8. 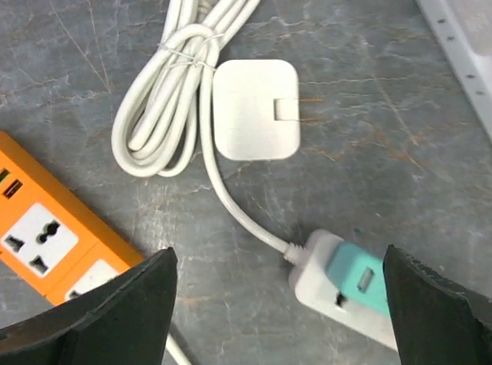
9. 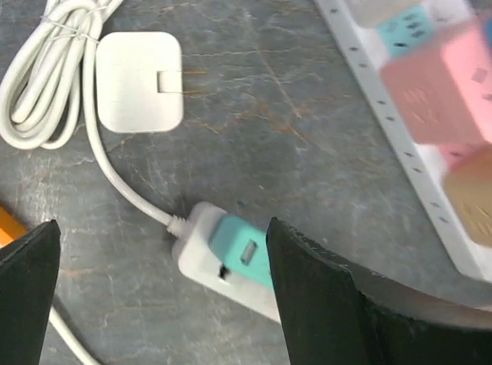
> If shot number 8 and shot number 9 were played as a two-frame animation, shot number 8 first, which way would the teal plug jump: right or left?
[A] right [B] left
B
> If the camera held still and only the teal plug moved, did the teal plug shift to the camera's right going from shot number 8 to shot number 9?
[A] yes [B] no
B
